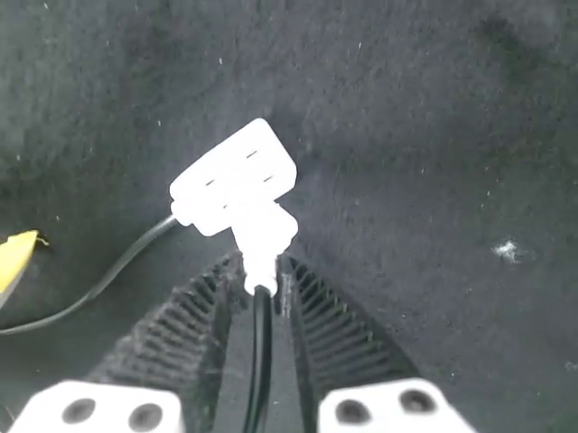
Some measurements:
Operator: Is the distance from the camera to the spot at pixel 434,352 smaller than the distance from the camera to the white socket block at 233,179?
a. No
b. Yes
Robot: a
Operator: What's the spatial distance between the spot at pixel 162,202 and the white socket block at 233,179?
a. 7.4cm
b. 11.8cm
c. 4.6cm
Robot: c
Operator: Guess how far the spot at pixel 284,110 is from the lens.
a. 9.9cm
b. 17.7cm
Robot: b
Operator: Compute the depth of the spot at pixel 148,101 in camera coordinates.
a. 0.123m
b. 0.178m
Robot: b
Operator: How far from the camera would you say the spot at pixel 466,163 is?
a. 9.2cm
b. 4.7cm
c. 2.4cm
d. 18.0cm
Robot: d
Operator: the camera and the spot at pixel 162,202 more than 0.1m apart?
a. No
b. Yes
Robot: b
